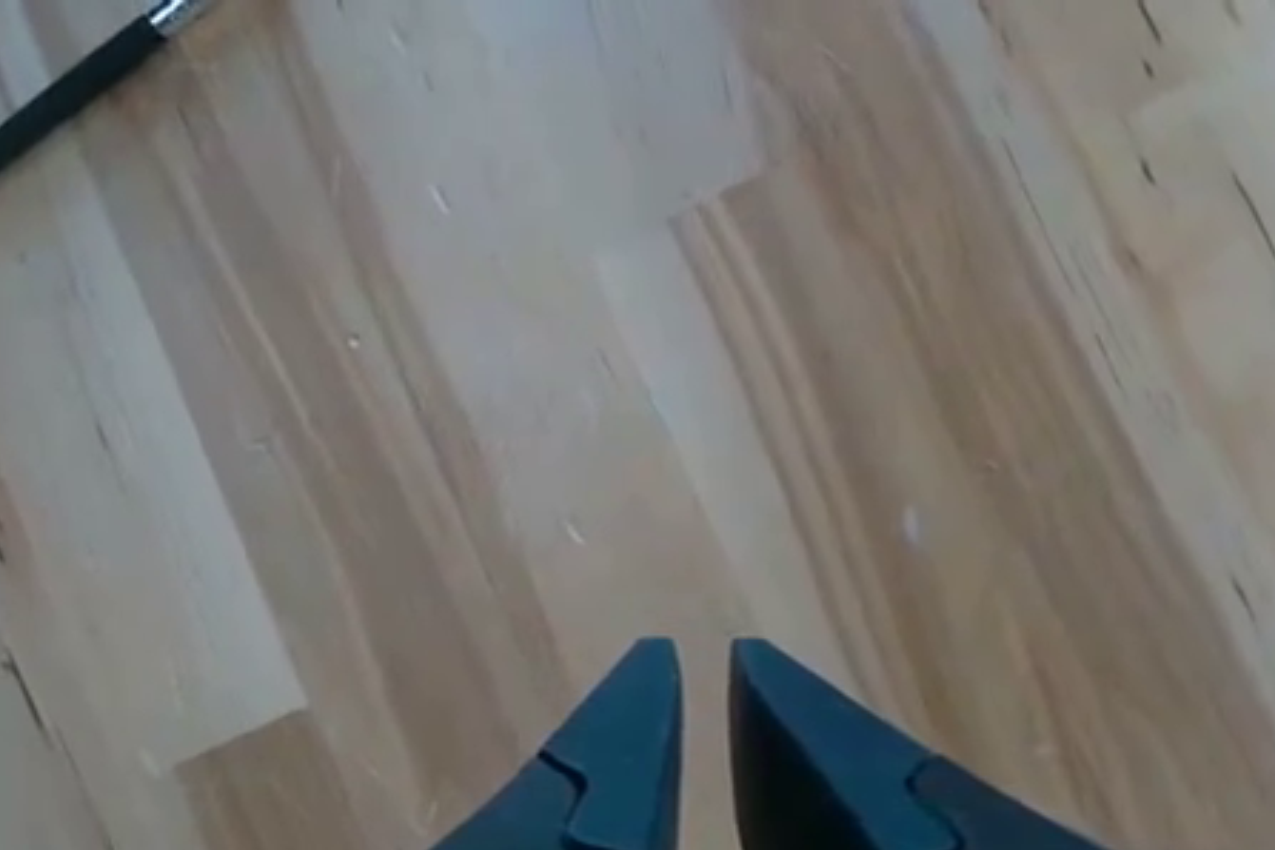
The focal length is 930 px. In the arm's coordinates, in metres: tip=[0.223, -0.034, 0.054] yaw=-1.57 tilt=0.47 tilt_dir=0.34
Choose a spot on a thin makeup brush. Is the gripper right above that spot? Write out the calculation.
Thin makeup brush: pixel (112, 61)
Where the gripper would land: (740, 644)
Gap right in the image ~ -0.129 m
Gap up in the image ~ 0.120 m
Image right, in the arm's axes = (cos(yaw), sin(yaw)) = (cos(-1.57), sin(-1.57)) = (0.001, -1.000)
Image up, in the arm's axes = (-sin(yaw), cos(yaw)) = (1.000, 0.001)
Move = gap right * image right + gap up * image up = -0.129 * (0.001, -1.000) + 0.120 * (1.000, 0.001) = (0.120, 0.129) m
Goal = tip + move = (0.223, -0.034) + (0.120, 0.129) = (0.343, 0.095) m
Distance to move = sqrt(0.120**2 + 0.129**2) = 0.176 m
Lined up (within 0.02 m)? 0.176 >= 0.02, so no
